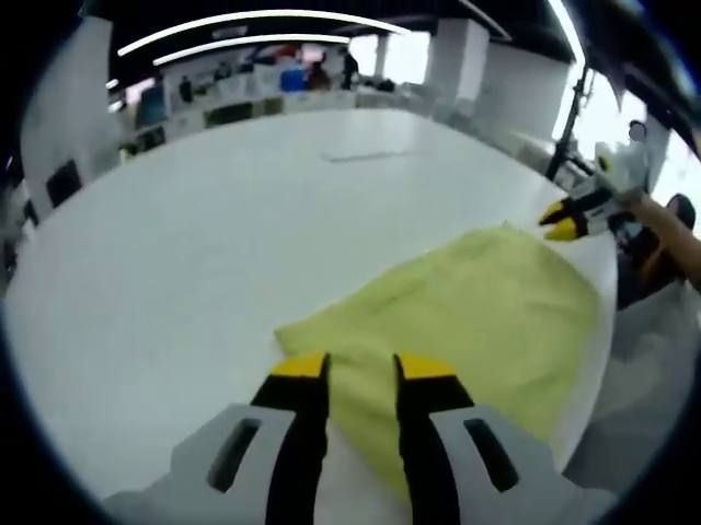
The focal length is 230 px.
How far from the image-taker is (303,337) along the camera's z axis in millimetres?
170

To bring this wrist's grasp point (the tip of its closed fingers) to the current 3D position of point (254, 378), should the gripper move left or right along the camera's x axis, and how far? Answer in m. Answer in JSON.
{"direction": "left", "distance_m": 0.076}

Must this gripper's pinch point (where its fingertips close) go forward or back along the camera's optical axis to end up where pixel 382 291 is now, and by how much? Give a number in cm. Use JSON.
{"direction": "forward", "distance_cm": 8.6}

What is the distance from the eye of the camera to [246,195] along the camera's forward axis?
326 mm

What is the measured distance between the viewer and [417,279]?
226 millimetres

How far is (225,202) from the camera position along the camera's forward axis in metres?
0.31

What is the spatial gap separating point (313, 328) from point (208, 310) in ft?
0.34

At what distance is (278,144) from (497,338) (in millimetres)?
581

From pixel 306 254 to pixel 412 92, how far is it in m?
3.05

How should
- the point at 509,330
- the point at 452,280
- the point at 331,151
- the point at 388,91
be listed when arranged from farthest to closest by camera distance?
the point at 388,91
the point at 331,151
the point at 452,280
the point at 509,330

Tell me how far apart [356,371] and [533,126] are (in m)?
5.04

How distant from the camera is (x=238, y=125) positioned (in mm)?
693

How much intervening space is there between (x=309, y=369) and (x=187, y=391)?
0.13 metres

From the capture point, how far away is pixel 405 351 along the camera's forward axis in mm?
174

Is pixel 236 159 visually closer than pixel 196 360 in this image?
No

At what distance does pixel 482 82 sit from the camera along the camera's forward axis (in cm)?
335.1

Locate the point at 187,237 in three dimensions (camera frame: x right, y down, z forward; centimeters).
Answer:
(-22.5, -2.4, 24.6)

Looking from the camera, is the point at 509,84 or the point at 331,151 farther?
the point at 509,84

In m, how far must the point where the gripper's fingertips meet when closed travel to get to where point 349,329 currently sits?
0.06

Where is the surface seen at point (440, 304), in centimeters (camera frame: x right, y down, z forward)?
(7.8, 4.6, 21.1)

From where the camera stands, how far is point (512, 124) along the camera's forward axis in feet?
10.92

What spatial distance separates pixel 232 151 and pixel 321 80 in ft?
6.94

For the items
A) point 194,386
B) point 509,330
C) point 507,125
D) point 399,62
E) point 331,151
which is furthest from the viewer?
point 399,62

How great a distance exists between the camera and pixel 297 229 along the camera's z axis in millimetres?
276

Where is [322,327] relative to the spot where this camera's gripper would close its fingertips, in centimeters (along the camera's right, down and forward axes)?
(-2.7, 0.7, 5.5)

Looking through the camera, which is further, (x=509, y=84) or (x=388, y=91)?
(x=509, y=84)

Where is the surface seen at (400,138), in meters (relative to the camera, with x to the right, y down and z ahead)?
(0.122, -0.349, 0.622)
